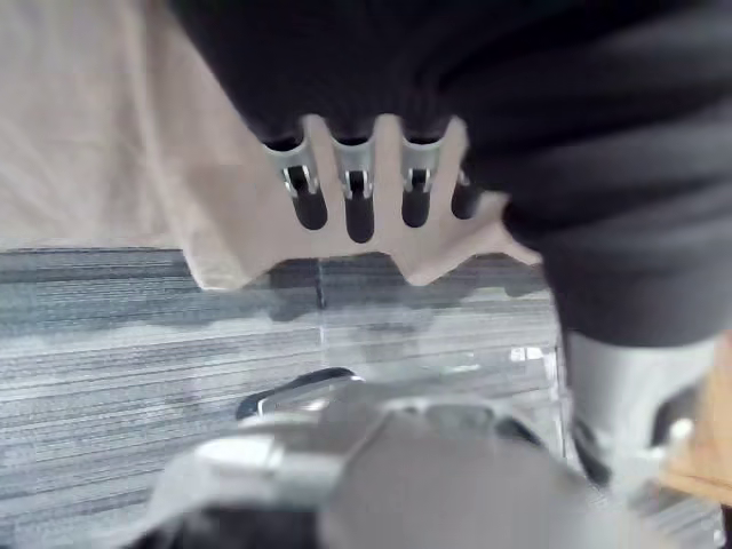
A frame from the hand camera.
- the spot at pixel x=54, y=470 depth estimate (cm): 42.6
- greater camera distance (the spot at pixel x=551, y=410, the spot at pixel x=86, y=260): spot at pixel x=551, y=410
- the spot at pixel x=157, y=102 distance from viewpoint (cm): 15.8
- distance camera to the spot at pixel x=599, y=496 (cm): 7.5
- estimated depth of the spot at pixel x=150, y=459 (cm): 46.8
